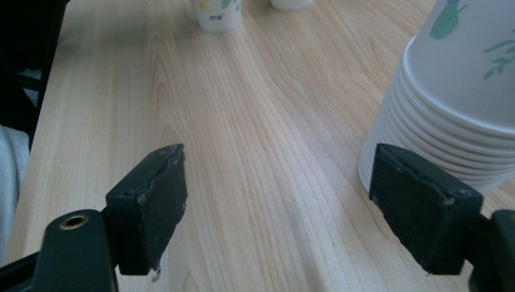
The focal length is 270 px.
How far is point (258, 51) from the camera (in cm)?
28.6
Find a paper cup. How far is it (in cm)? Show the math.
Location: (219, 12)
Edges: (197, 16), (241, 16)
Size in the image = 241 - 197 = 44 px
True size ~ 5.1 cm
Distance from the camera = focal length * true size / size in the image = 270 * 5.1 / 44 = 31.3 cm
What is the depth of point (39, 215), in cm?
20.1
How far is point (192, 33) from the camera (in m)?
0.319
